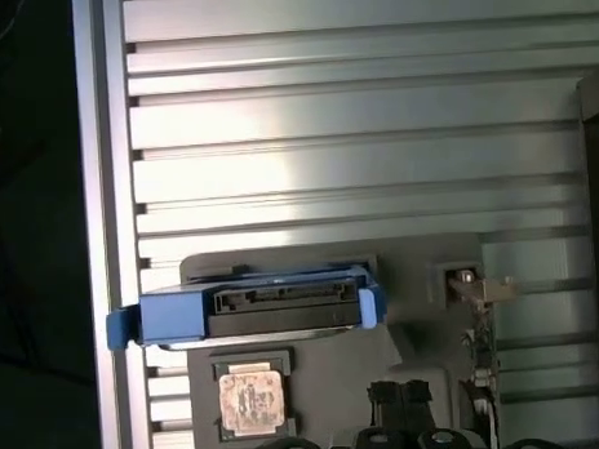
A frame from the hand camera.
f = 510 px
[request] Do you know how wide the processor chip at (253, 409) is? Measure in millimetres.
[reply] 44 millimetres
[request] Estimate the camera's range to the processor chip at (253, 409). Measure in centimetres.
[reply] 34.9 centimetres
